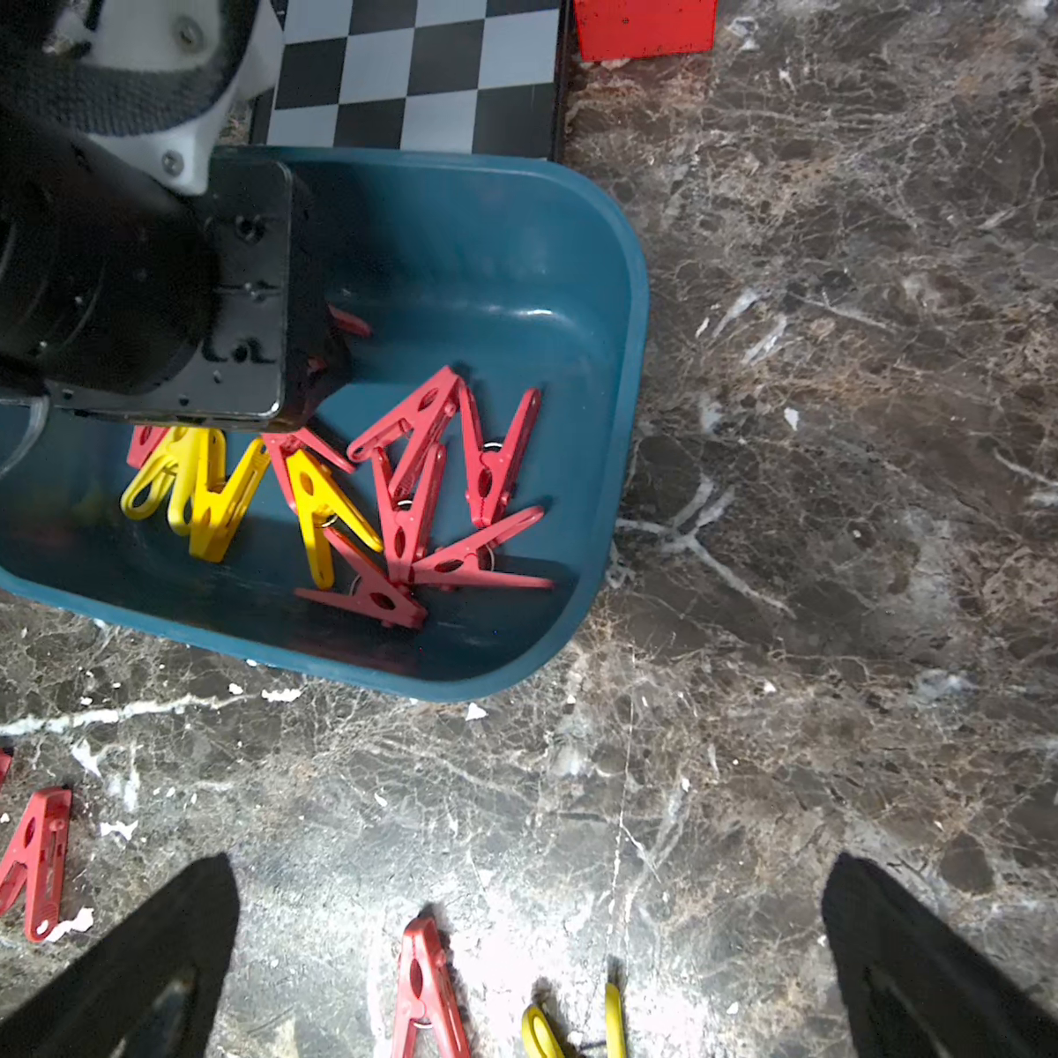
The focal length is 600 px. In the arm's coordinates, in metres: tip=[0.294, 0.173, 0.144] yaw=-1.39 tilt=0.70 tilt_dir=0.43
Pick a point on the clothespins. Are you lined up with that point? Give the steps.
Clothespins: pixel (413, 476)
Going straight down, the gripper lands at: (598, 765)
Error right in the image: about -0.074 m
Error up in the image: about 0.106 m
Image right, in the arm's axes = (cos(yaw), sin(yaw)) = (cos(-1.39), sin(-1.39)) = (0.180, -0.984)
Image up, in the arm's axes = (-sin(yaw), cos(yaw)) = (0.984, 0.180)
Move = error right * image right + error up * image up = -0.074 * (0.180, -0.984) + 0.106 * (0.984, 0.180) = (0.091, 0.092) m
New position = tip + move = (0.294, 0.173) + (0.091, 0.092) = (0.385, 0.265) m
Length of the move = sqrt(0.091^2 + 0.092^2) = 0.129 m
Lined up (within 0.02 m)? 0.129 >= 0.02, so no
